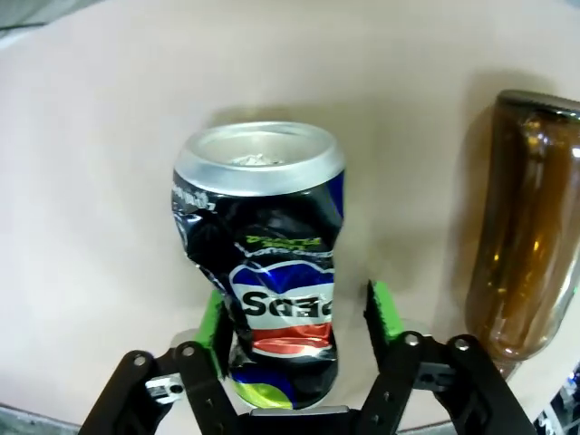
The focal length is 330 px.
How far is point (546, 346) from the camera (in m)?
0.116
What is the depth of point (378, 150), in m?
0.121
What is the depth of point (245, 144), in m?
0.096
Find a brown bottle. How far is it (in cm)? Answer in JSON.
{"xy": [526, 272], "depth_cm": 10.3}
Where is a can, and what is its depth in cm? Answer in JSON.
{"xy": [256, 201], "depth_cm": 8.8}
